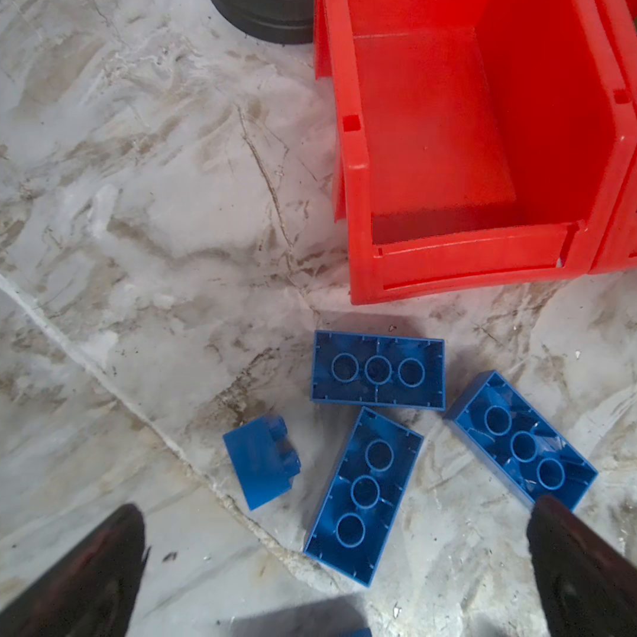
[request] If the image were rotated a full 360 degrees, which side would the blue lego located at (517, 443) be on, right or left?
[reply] right
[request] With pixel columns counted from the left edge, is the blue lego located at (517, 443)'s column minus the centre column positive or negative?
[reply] positive
